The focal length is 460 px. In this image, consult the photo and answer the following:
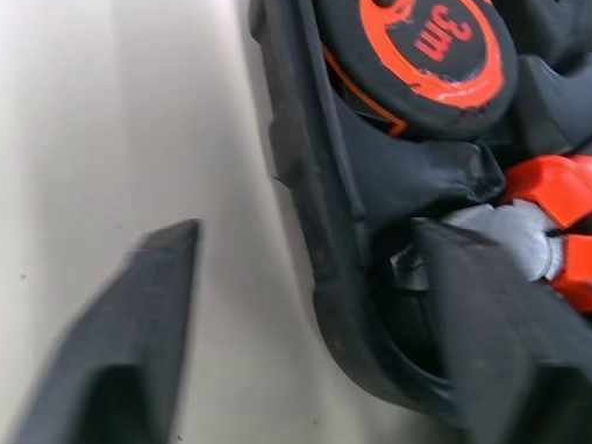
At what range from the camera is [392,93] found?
0.380 ft

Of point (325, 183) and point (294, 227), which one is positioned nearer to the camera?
point (325, 183)

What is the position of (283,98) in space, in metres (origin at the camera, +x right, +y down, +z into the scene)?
(-0.003, -0.030, 0.112)

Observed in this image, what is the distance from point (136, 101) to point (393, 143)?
69 mm

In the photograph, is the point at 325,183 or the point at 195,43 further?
the point at 195,43

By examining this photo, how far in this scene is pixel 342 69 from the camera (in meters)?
0.116

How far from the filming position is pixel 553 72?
0.473ft

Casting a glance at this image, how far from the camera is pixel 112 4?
5.08 inches

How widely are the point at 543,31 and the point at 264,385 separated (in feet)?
0.450

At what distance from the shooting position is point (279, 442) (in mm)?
106

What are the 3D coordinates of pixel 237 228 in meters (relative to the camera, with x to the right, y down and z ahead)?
(-0.015, 0.002, 0.121)

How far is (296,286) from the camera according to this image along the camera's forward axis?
12.0cm

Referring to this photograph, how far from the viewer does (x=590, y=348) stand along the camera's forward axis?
67mm

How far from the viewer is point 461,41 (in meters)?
0.129

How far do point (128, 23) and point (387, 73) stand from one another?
0.075 metres

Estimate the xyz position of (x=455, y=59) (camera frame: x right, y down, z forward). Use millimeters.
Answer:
(43, -44, 126)

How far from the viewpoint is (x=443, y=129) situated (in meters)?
0.120

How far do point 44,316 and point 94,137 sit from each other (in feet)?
0.153

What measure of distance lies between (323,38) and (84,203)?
73 millimetres

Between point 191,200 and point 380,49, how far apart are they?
6.2cm
